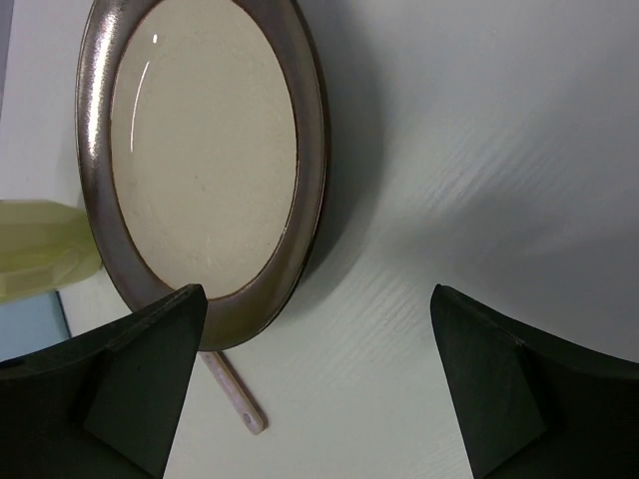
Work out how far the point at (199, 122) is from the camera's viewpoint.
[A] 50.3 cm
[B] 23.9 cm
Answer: B
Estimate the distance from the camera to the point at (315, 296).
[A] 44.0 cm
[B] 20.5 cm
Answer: B
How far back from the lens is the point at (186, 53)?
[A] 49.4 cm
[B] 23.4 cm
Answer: B
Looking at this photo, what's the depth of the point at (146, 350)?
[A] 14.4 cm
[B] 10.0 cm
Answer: B
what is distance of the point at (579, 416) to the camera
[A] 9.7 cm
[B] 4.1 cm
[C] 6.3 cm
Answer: C
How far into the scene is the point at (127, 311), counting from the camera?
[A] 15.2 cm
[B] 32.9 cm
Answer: B
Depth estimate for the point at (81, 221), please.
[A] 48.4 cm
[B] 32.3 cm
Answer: B
